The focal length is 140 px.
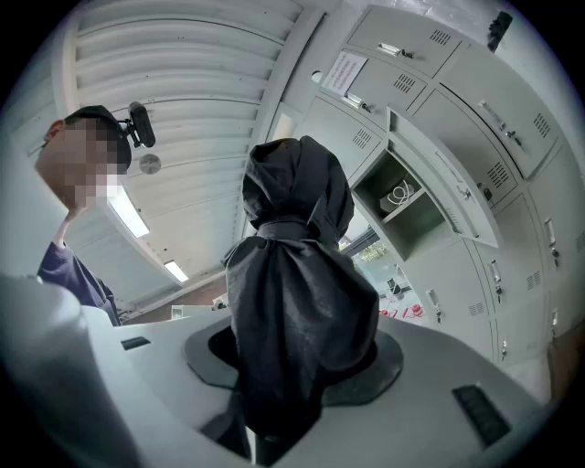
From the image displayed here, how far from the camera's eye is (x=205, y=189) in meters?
1.756

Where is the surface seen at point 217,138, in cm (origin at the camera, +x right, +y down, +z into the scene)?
(-88.3, -110.1, 129.4)

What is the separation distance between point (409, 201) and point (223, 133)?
6.038 feet

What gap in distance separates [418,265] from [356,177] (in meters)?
0.461

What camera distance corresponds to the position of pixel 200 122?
3.332 feet

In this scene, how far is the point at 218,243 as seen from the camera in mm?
3051

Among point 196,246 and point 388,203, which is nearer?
point 388,203

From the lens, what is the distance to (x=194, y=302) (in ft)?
10.310

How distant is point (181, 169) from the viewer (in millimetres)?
1297

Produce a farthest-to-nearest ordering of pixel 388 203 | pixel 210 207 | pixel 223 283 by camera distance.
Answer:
pixel 223 283 → pixel 210 207 → pixel 388 203

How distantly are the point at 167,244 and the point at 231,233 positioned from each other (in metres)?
1.392

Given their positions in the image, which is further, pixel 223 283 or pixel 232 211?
pixel 223 283

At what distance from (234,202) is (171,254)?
1.702 m

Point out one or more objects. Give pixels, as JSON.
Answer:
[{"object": "paper notice", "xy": [346, 72]}]

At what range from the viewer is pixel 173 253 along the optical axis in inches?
88.58

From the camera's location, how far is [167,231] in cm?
181.2

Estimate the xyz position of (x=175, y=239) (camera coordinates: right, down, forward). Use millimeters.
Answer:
(-2124, 100, 2034)

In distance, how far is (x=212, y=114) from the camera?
1.027m
